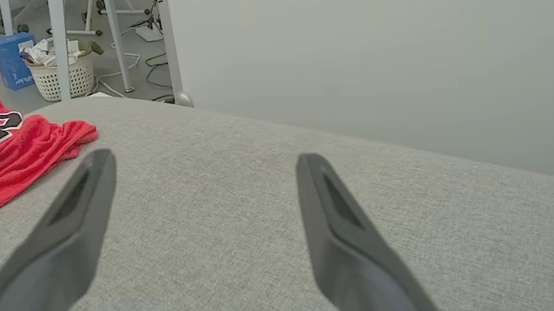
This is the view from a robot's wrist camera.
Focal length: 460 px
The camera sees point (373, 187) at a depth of 37.4 centimeters.
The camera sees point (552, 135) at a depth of 57.7 centimeters.
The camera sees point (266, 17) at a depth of 69.6 centimeters.
